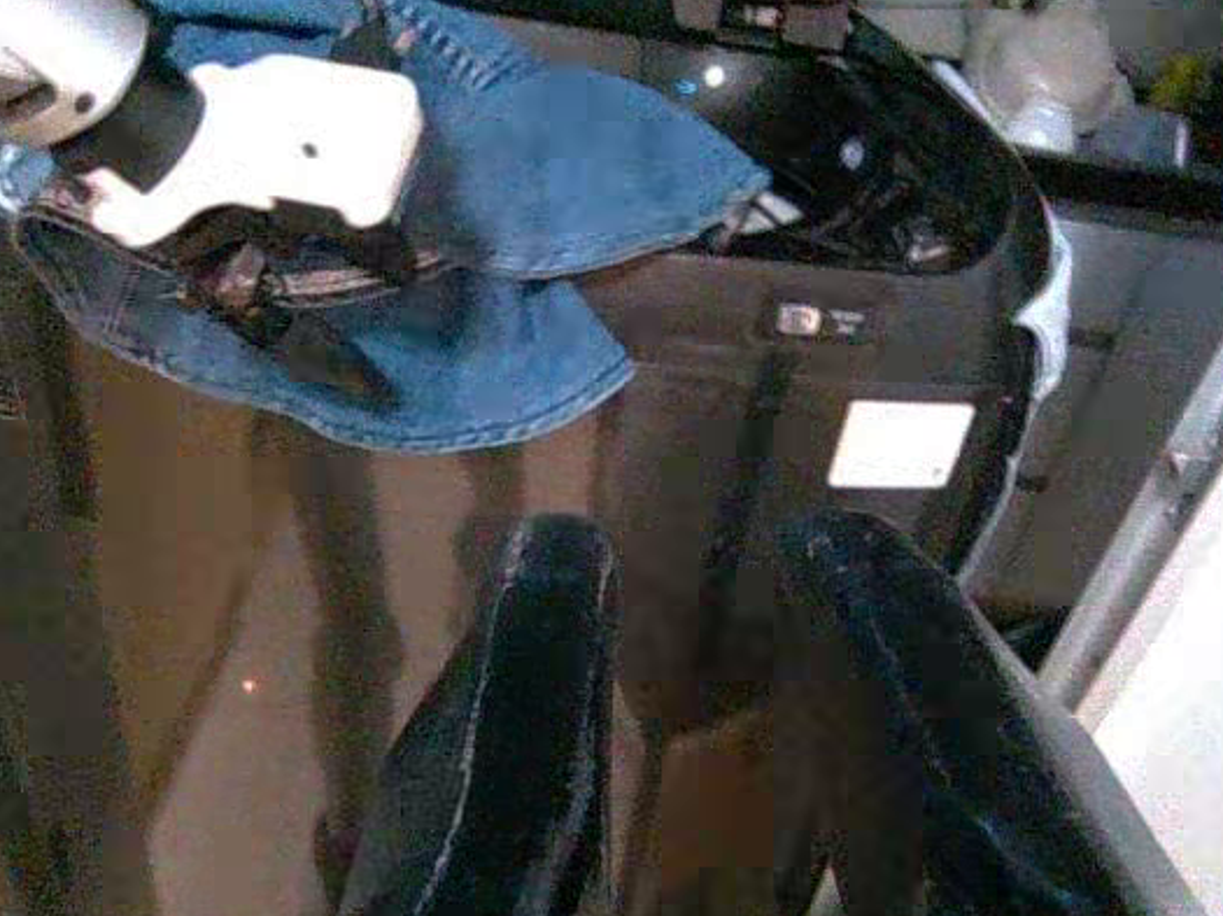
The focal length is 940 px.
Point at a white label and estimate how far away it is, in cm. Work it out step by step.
Location: (900, 446)
Opposite edges: (839, 445), (963, 445)
Size in the image = 963 - 839 = 124 px
True size ≈ 6.0 cm
Depth = focal length * true size / size in the image = 940 * 6.0 / 124 = 45.5 cm
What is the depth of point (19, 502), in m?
0.448
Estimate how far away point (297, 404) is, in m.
0.369
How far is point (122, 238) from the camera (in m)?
0.289
